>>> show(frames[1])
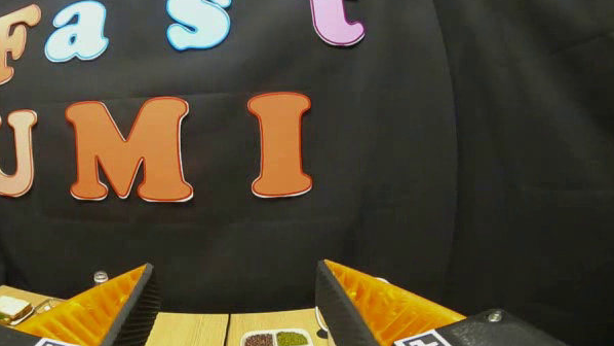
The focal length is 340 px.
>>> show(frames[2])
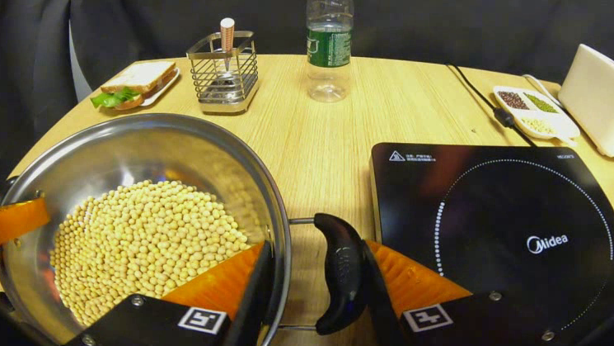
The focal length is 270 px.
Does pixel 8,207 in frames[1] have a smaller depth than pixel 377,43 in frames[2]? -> nope
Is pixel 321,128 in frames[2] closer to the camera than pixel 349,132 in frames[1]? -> yep
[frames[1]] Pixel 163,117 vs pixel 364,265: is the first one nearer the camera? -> yep
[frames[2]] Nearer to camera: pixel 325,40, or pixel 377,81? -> pixel 325,40
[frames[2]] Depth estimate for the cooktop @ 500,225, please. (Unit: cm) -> approximately 15.6cm
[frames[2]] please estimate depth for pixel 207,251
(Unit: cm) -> approximately 18.6cm
